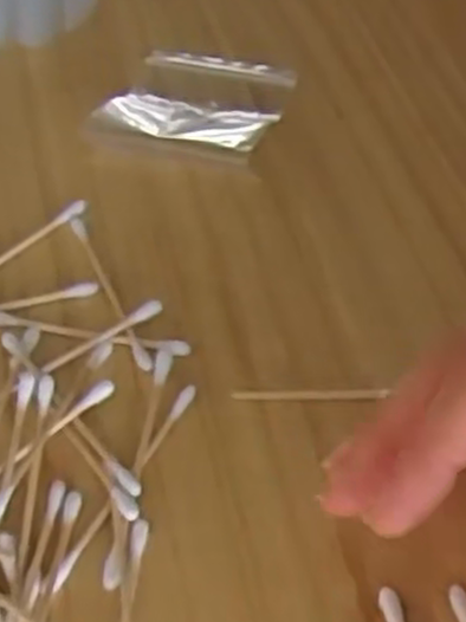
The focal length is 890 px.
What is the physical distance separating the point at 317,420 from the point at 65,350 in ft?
0.285

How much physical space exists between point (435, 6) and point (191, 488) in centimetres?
112.2

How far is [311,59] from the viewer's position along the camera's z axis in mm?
359

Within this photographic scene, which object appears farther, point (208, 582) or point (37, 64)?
point (37, 64)

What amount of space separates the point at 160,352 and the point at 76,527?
0.059m

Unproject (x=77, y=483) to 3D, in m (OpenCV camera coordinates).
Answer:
(-0.046, 0.050, 0.272)

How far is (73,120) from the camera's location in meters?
0.355

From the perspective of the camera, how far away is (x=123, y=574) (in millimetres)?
256

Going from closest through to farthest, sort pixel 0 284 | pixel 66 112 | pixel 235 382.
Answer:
pixel 235 382 → pixel 0 284 → pixel 66 112

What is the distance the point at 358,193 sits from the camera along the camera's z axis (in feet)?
1.054

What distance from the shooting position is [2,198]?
33.9 centimetres

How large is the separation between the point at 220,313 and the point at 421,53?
146 millimetres

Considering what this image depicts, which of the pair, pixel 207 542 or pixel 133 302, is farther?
pixel 133 302

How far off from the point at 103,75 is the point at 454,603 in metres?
0.244

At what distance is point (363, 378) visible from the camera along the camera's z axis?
282 mm

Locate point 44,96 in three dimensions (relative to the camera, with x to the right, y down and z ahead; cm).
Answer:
(-7.9, -8.9, 36.4)

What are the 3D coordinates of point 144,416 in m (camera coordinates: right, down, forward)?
(-0.027, 0.032, 0.283)

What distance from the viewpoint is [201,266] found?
311mm

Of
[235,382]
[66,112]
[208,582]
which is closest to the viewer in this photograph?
[208,582]

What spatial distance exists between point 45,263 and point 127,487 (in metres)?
0.093

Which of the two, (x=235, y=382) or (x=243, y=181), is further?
(x=243, y=181)

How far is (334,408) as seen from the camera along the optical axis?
10.94 inches

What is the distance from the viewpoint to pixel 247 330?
297 mm
